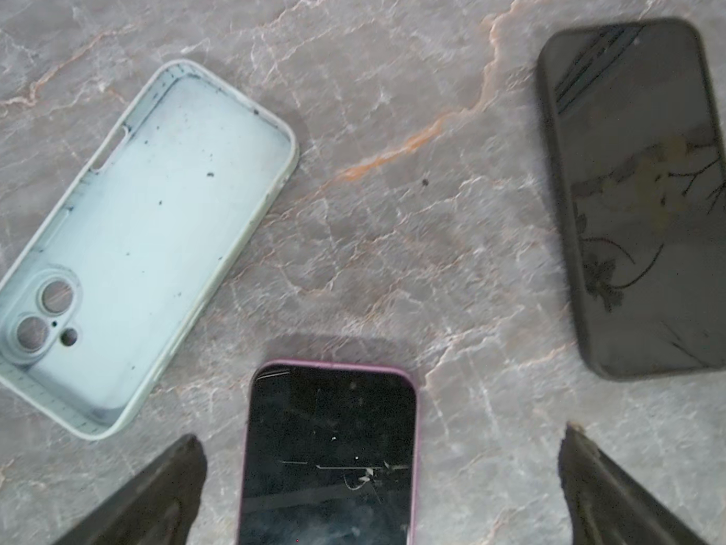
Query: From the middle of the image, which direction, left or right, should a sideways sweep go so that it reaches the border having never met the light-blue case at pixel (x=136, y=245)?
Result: right
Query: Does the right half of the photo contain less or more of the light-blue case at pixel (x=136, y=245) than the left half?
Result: less
